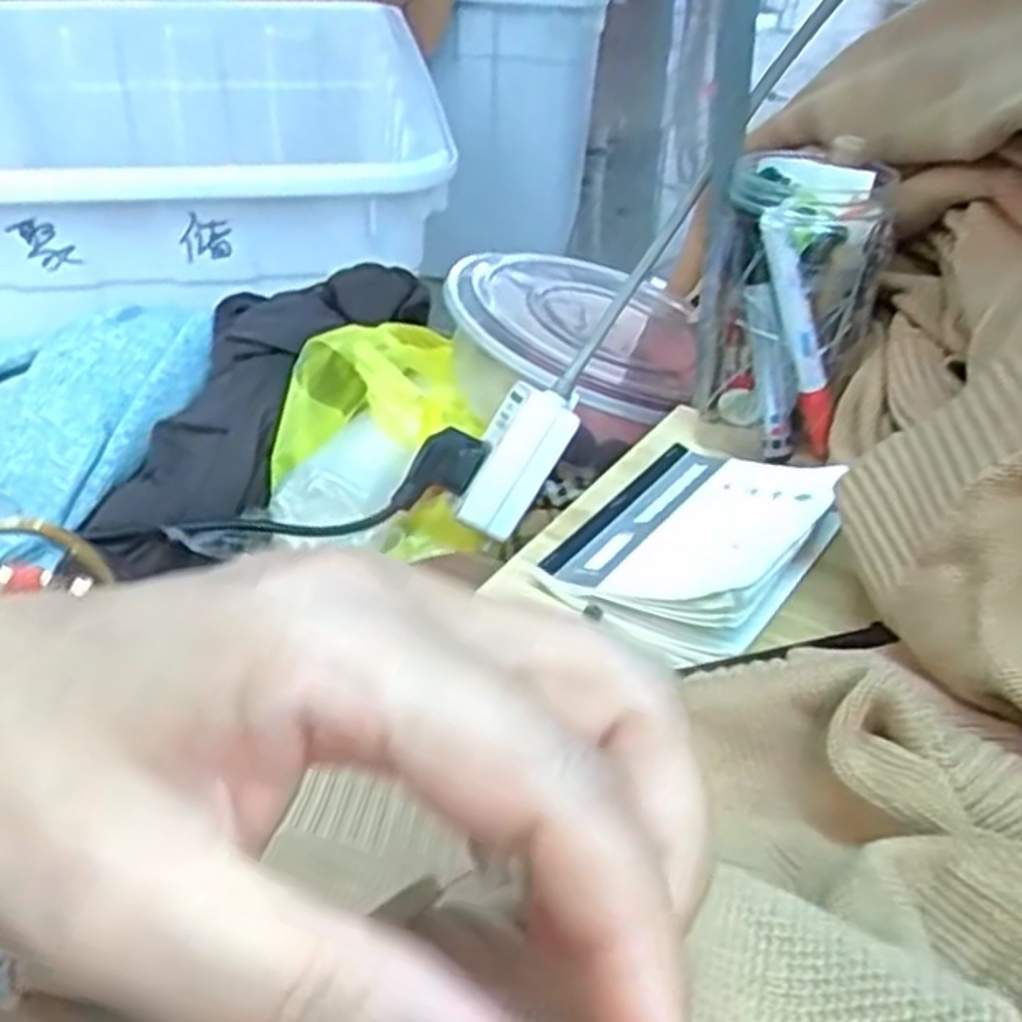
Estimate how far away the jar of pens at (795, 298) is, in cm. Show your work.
Opposite edges: (860, 141), (767, 461)
Physical size ≈ 18.0 cm
Apparent size = sqrt((860 - 767)^2 + (461 - 141)^2) = 333 px
Focal length ≈ 1040 px
Depth = focal length * physical size / apparent size = 1040 * 18.0 / 333 = 56.2 cm
